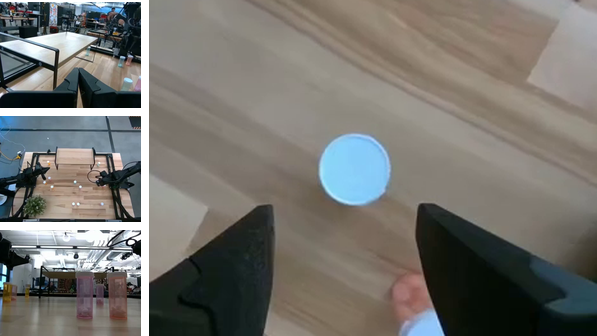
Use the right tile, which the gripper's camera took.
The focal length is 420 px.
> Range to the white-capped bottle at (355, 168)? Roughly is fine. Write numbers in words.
One hundred fifty-one millimetres
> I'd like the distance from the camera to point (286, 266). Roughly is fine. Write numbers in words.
Two hundred eighteen millimetres
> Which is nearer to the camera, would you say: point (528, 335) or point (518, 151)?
Point (528, 335)
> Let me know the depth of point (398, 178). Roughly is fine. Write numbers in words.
Two hundred nineteen millimetres
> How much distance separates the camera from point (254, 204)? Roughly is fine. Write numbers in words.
Two hundred fourteen millimetres
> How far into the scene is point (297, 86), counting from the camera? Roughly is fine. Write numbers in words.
Two hundred thirteen millimetres
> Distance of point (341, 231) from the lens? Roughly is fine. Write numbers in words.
Two hundred nineteen millimetres
